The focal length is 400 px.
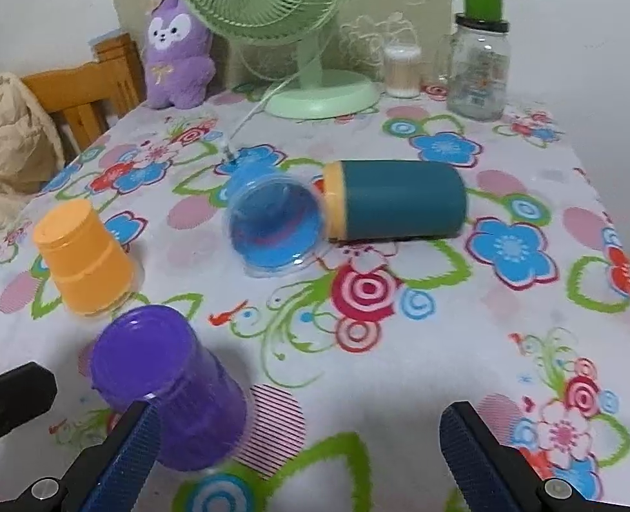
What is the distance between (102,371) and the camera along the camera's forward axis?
0.152 metres

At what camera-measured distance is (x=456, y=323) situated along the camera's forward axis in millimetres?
249

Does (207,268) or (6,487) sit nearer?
(6,487)

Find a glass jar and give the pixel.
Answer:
(481, 58)

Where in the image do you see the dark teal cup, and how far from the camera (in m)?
(397, 202), 0.284 m

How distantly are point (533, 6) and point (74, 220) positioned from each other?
65.7 cm

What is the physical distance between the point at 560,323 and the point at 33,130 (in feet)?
3.122

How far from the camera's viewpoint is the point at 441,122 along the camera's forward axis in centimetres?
47.8

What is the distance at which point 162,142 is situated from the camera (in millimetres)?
510

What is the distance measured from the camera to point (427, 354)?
0.233 metres

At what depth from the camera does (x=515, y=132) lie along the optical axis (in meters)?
0.456

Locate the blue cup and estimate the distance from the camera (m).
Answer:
(275, 226), 0.321 m

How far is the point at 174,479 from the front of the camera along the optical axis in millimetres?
185

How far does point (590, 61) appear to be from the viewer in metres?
0.475

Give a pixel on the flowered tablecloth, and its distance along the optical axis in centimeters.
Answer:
(432, 374), 22.3 centimeters

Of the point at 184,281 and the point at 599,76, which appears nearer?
the point at 184,281

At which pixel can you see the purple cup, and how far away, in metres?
[170,386], 0.147 metres

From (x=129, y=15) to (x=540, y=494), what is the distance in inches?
33.04

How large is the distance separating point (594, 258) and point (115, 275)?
0.394 metres

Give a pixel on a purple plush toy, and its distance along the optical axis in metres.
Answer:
(177, 51), 0.547 metres

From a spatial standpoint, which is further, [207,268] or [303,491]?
[207,268]

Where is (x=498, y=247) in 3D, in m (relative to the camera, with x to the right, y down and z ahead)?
(0.149, -0.009, 0.298)

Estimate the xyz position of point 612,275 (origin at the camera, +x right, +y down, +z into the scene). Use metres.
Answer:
(0.251, 0.008, 0.267)
